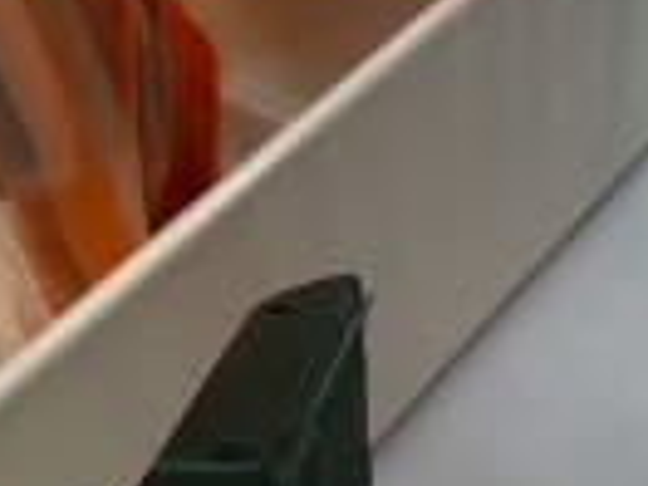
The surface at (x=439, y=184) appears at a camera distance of 18 cm.
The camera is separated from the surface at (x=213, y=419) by 8 cm.
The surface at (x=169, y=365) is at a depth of 14 cm.
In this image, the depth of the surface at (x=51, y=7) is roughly 12 cm.
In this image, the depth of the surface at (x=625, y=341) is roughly 22 cm.
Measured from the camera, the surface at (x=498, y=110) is 18 cm away.
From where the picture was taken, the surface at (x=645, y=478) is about 20 cm away.
